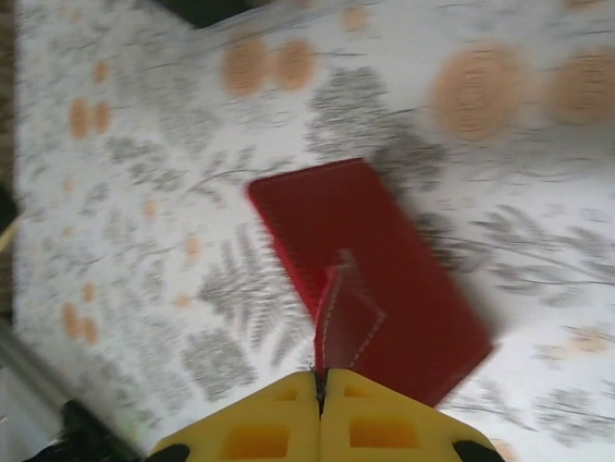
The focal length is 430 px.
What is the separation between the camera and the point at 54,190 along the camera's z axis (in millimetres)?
437

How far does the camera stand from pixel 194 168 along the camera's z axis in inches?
11.85

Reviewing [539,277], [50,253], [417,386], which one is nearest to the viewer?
[417,386]

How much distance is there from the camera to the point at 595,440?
16.5 cm

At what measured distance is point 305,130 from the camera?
0.790ft

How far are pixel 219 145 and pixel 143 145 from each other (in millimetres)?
89

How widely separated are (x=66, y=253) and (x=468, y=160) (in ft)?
1.31

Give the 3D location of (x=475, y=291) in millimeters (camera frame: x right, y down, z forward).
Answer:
(76, 27, 190)

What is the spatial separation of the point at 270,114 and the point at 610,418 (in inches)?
8.69

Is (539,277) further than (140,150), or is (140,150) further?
(140,150)

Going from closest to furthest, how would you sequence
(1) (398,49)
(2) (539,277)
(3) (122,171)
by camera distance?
(2) (539,277) → (1) (398,49) → (3) (122,171)

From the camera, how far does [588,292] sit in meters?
0.16

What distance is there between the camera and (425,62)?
19.7cm

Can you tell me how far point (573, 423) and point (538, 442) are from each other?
0.058 ft

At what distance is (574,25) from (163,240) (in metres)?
0.28

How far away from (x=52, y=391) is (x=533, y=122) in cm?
52.6

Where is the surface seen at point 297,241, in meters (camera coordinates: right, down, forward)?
(-0.003, 0.004, 0.150)

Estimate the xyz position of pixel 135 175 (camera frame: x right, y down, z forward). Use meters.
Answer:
(-0.140, -0.045, 0.346)

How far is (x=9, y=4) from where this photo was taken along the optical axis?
502mm

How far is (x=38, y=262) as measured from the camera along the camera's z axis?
0.47 meters

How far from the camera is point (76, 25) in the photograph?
0.39 meters

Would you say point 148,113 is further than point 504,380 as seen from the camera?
Yes

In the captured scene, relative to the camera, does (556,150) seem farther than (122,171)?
No
